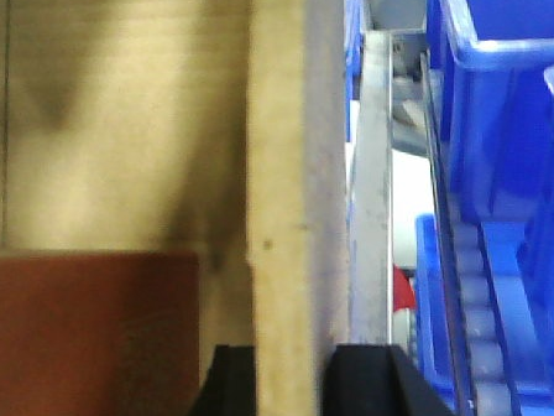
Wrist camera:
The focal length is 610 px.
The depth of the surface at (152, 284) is 23.2 centimetres.
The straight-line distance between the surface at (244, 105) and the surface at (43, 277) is 13.4 centimetres.
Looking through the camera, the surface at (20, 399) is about 16.6 centimetres away.
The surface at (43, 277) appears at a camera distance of 17.4 centimetres.
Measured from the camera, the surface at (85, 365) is 19.9 centimetres away.
